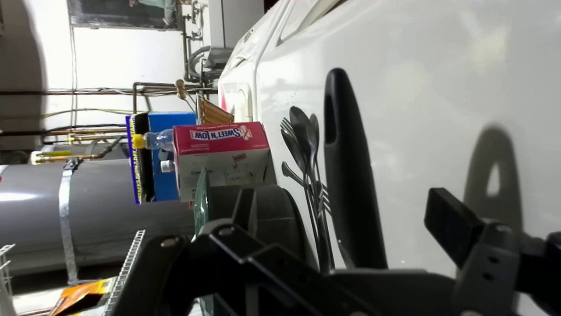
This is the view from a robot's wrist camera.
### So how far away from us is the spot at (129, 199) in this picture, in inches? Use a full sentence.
The spot at (129, 199) lies at roughly 53.3 in from the camera.

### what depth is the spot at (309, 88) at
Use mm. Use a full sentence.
Measured from the camera, the spot at (309, 88) is 361 mm away.

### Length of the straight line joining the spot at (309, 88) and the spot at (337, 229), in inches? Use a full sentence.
A straight line from the spot at (309, 88) to the spot at (337, 229) would be 8.8 in long.

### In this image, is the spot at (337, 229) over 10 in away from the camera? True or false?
False.

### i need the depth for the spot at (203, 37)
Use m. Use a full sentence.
Relative to the camera, the spot at (203, 37) sits at a depth of 2.282 m.

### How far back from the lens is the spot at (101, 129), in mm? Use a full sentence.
From the viewpoint of this photo, the spot at (101, 129) is 2190 mm away.

